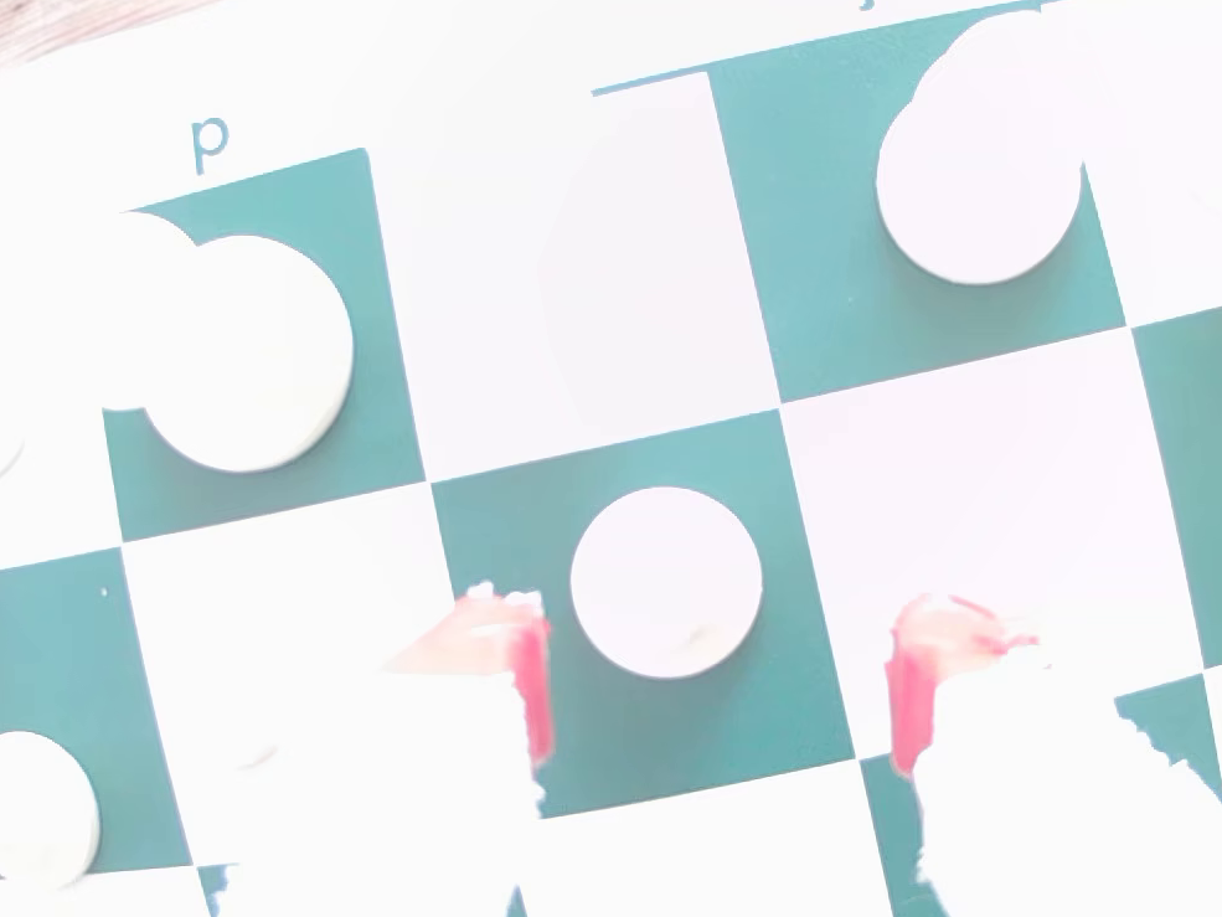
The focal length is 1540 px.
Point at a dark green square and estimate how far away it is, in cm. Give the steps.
Pixel: (660, 736)
Edge pixels: (604, 447), (679, 792)
Apparent size = sqrt((679 - 604)^2 + (792 - 447)^2) = 353 px
True size: about 3.7 cm
Depth = focal length * true size / apparent size = 1540 * 3.7 / 353 = 16.1 cm
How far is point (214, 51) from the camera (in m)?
0.165
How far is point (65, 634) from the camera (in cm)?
15.6
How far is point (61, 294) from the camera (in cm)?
16.1
